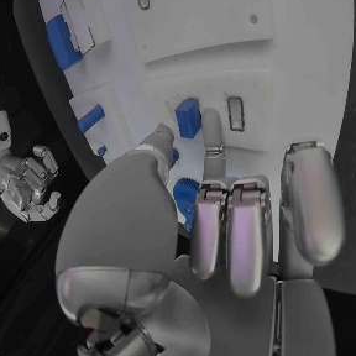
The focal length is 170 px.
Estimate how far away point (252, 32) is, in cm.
8.2
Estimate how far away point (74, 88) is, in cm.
21.0
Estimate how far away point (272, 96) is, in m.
0.095
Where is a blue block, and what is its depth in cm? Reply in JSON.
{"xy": [188, 120], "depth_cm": 12.1}
